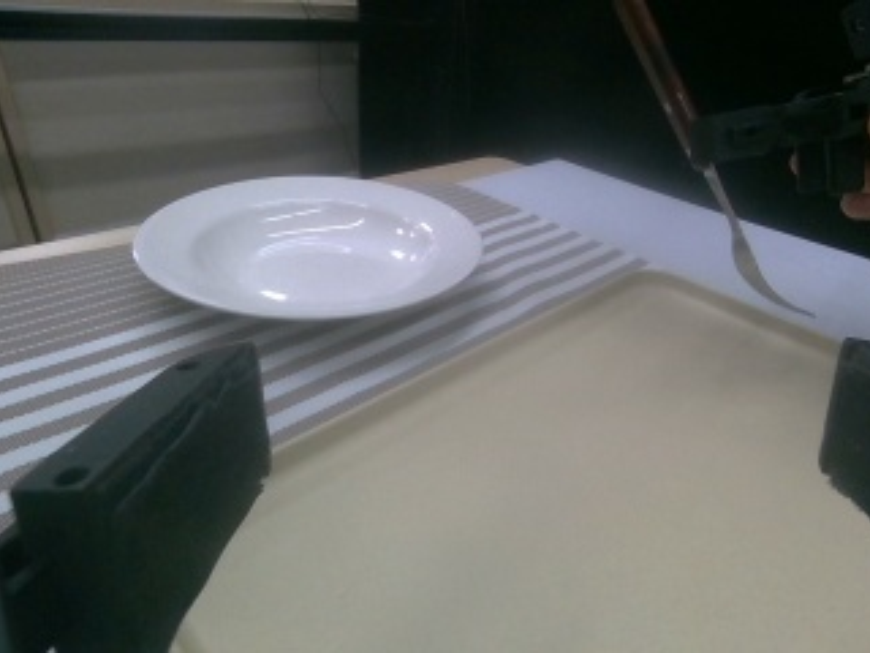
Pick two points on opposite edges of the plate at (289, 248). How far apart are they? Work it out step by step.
Actual span ≈ 20.6 cm
Opposite edges: (134, 247), (479, 247)
Apparent span = 479 − 134 = 345 px
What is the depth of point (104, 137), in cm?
135.4
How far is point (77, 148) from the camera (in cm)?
132.3
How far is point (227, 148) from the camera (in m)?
1.580
